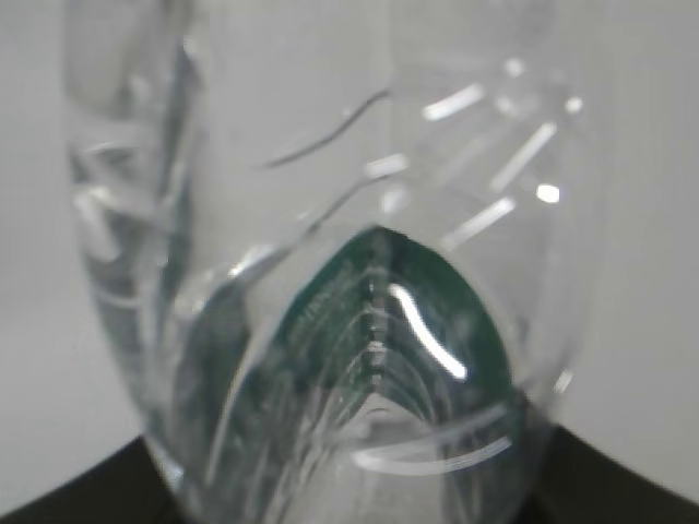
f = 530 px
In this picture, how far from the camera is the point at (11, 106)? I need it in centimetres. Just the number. 23.7
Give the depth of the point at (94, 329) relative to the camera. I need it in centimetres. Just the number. 32.9
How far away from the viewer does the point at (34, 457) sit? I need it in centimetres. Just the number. 29.7
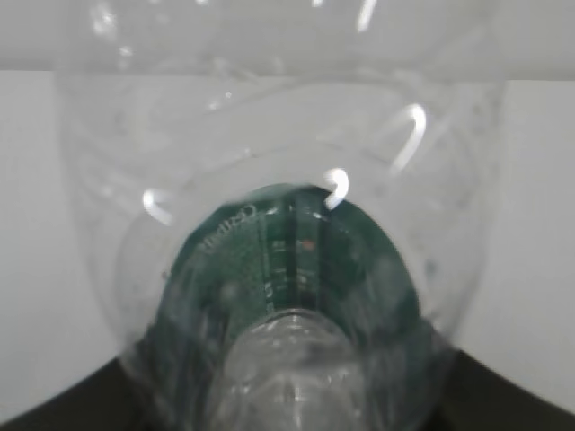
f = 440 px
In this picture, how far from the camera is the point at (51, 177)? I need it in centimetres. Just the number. 24.0
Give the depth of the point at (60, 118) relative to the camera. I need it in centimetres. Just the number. 29.7
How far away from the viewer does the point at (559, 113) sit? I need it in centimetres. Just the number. 30.4
